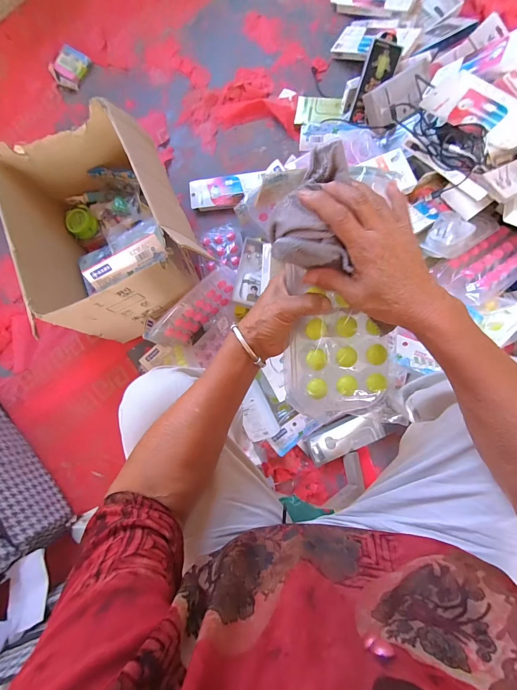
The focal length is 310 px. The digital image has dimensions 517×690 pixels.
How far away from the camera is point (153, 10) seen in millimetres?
911

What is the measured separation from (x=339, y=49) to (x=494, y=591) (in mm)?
1108

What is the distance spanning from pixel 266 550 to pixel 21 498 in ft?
2.420

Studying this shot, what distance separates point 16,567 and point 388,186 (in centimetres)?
96.4

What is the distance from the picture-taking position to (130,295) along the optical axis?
1.995 ft

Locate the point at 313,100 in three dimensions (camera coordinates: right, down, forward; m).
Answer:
(0.143, -0.631, 0.813)

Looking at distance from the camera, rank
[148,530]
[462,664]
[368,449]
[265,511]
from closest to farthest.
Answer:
[462,664], [148,530], [265,511], [368,449]

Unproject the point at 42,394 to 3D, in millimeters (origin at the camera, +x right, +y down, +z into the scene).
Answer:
(-608, 138, 883)

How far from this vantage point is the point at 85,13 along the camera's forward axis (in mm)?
958

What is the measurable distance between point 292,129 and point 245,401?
0.706m

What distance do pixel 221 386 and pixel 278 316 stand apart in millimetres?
91

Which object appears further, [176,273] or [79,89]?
[79,89]

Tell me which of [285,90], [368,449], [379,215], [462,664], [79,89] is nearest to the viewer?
[462,664]

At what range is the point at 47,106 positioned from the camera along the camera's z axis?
3.150ft

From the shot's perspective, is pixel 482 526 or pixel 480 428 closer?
pixel 480 428

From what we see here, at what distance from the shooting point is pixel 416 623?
18.8cm

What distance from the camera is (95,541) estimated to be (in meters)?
0.242

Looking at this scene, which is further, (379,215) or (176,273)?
(176,273)

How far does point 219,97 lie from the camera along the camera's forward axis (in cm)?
86.0

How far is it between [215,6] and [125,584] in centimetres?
129.0

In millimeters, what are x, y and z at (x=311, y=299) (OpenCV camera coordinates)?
(51, -44, 302)

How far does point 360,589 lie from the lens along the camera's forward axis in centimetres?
23.3

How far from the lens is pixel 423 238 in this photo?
623mm
